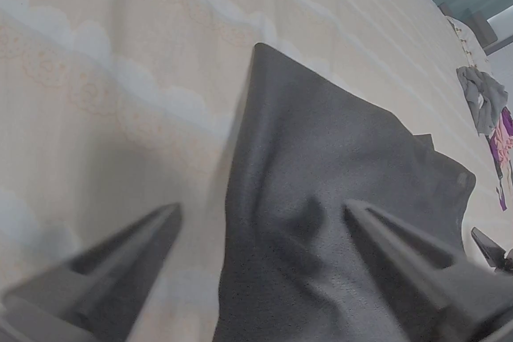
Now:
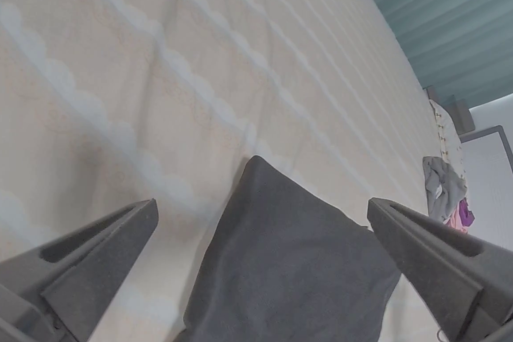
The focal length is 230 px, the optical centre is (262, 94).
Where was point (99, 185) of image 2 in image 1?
[68, 113]
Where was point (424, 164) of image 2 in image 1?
[458, 75]
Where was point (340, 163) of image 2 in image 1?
[381, 67]
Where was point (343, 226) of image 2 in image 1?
[406, 135]
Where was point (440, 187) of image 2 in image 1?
[480, 96]
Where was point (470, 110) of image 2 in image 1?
[488, 20]
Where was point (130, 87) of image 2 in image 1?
out of view
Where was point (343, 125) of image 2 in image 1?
[372, 28]
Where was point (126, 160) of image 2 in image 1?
[103, 74]
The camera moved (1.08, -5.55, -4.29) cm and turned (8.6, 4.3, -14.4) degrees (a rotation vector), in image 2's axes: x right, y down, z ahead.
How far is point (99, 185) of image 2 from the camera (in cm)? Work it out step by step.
Same point in image 1: (68, 113)
Lens distortion: too large to triangulate
Depth ≈ 11.2 cm
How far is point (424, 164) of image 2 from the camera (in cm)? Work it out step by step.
Same point in image 1: (458, 75)
Lens distortion: too large to triangulate
Depth ≈ 67.1 cm
